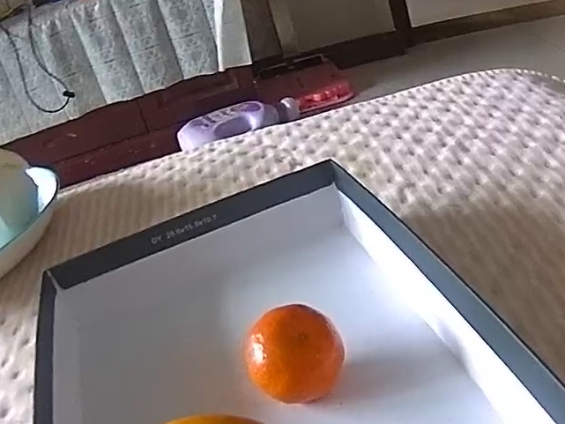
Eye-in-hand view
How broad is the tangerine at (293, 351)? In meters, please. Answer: 0.039 meters
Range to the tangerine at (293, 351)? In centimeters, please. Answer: 25.2 centimeters
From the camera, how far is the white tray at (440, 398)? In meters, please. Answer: 0.246 meters
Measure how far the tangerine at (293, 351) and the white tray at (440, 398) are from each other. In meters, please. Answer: 0.063 meters
